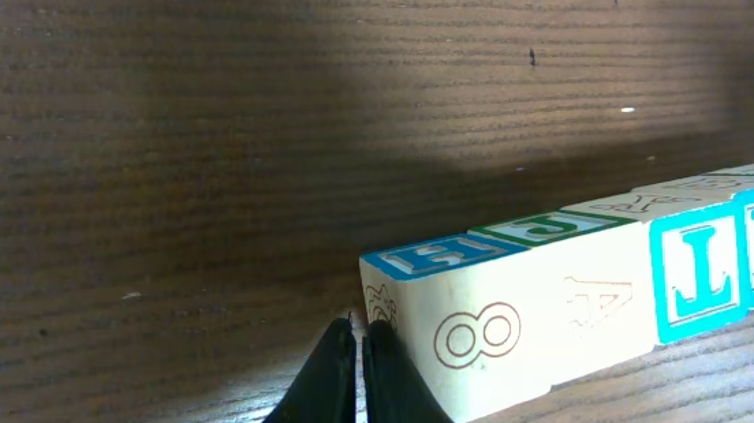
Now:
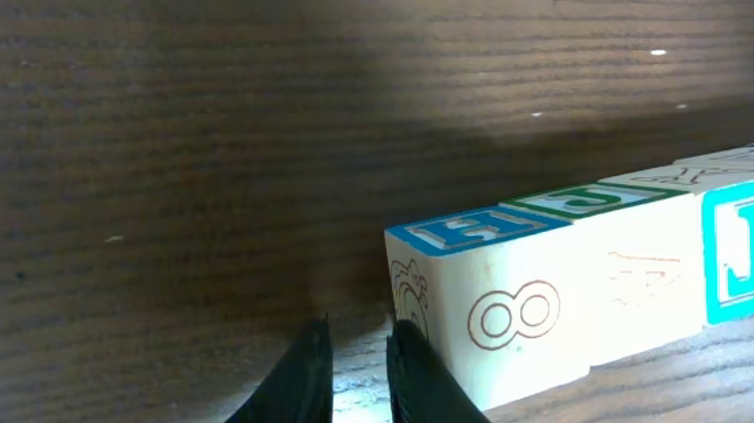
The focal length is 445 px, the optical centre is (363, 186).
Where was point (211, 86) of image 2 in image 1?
[223, 152]
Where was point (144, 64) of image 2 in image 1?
[162, 134]
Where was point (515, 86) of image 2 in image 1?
[499, 144]
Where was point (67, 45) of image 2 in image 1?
[93, 118]
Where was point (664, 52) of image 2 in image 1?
[632, 109]
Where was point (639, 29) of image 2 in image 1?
[610, 89]
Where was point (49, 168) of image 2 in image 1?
[73, 231]
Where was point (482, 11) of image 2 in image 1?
[469, 77]
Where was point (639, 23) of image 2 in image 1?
[610, 84]
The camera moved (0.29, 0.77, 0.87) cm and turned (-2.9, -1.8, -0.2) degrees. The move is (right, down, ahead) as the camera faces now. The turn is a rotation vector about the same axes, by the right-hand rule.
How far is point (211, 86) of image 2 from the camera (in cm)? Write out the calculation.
Same point in image 1: (223, 152)
Lens distortion: small
Without the rotation = (223, 152) rotated by (2.9, 1.8, 0.2) degrees = (238, 129)
Shift in y = 129 - 86 = 43 px
Pixels from centre = 129 - 186 = -57 px
Depth = (focal length · move down - pixels from centre · move ahead) / shift = (445 · 0.77 - (-57) · 0.87) / 43 = (342.65 - (-49.59)) / 43 = 392.24 / 43 = 9.1 cm
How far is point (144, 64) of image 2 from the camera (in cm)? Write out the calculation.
Same point in image 1: (162, 134)
Lens distortion: small
Without the rotation = (162, 134) rotated by (2.9, 1.8, 0.2) degrees = (177, 111)
Shift in y = 111 - 64 = 47 px
Pixels from centre = 111 - 186 = -75 px
Depth = (focal length · move down - pixels from centre · move ahead) / shift = (445 · 0.77 - (-75) · 0.87) / 47 = (342.65 - (-65.25)) / 47 = 407.9 / 47 = 8.7 cm
